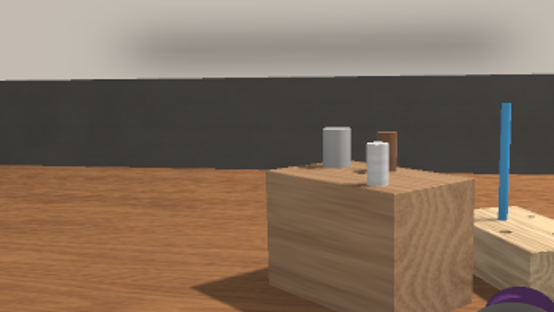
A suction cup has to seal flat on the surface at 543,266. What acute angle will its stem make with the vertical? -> 90°
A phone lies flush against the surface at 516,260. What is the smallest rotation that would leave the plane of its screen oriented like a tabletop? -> 90°
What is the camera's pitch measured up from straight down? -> 82°
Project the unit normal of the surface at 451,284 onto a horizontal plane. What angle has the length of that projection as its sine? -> 90°
